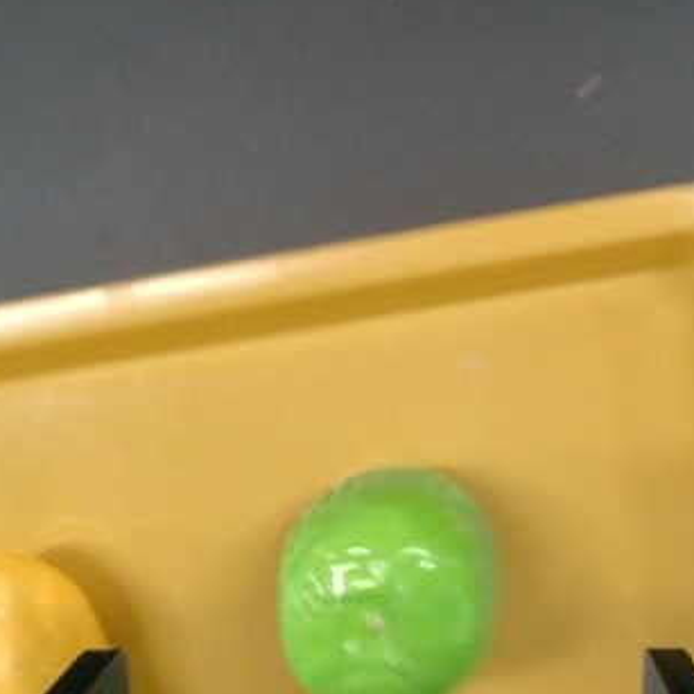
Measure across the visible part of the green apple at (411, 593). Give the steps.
Actual span ≈ 6.3 cm
Edges: (279, 593), (498, 593)
Apparent span = 498 - 279 = 219 px
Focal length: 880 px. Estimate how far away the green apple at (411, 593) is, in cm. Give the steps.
Depth = focal length * actual span / apparent span = 880 * 6.3 / 219 = 25.3 cm
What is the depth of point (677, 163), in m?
0.30
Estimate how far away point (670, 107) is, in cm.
30.4
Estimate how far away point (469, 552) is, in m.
0.25
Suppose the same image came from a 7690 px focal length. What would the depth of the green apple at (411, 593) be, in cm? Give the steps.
Depth = focal length * actual span / apparent span = 7690 * 6.3 / 219 = 221.2 cm
